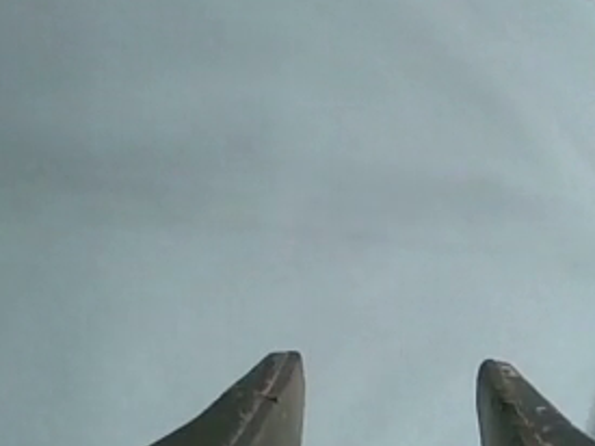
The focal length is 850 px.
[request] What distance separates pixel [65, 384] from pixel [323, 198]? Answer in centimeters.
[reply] about 9.9 cm
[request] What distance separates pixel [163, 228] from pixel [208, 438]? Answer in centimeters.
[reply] about 15.2 cm
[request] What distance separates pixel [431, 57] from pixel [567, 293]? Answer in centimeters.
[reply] about 14.0 cm
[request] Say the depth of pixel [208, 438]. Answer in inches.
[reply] about 4.0 in
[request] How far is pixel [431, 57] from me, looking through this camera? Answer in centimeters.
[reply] about 30.1 cm
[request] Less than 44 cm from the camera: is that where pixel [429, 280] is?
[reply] yes
